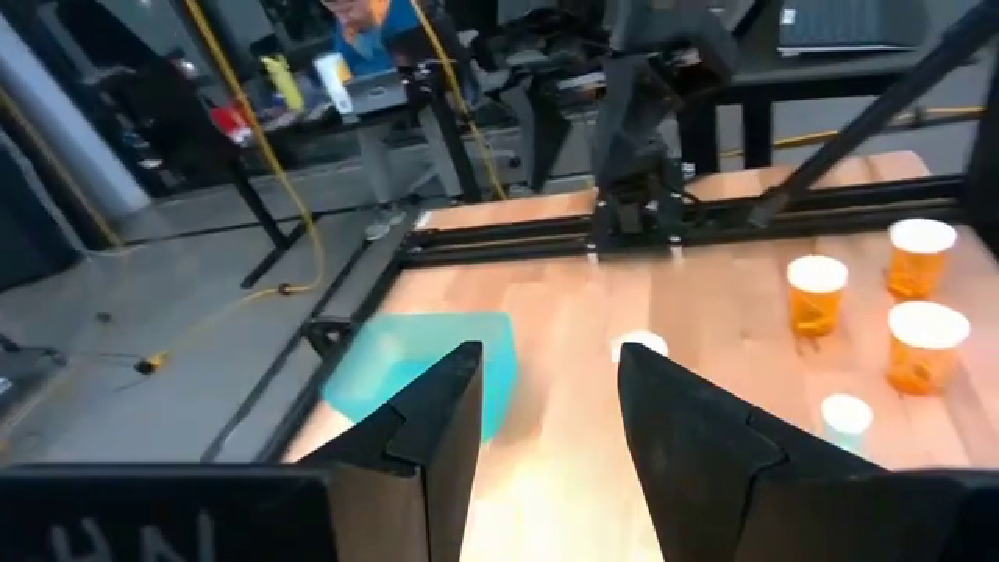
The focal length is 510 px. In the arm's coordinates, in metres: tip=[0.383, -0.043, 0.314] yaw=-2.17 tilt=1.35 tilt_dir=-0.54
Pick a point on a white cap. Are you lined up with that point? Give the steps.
White cap: pixel (927, 325)
Spot straight below the gripper: below the picture
Error right in the picture ~ 0.272 m
Error up in the picture ~ 0.228 m
Picture right, in the arm's axes = (cos(yaw), sin(yaw)) = (cos(-2.17), sin(-2.17)) = (-0.564, -0.826)
Picture up, in the arm's axes = (-sin(yaw), cos(yaw)) = (0.826, -0.564)
Move = error right * picture right + error up * picture up = 0.272 * (-0.564, -0.826) + 0.228 * (0.826, -0.564) = (0.035, -0.353) m
Target = tip + move = (0.383, -0.043) + (0.035, -0.353) = (0.418, -0.396) m
Length of the move = sqrt(0.035**2 + (-0.353)**2) = 0.355 m
Lined up (within 0.02 m)? 0.355 >= 0.02, so no
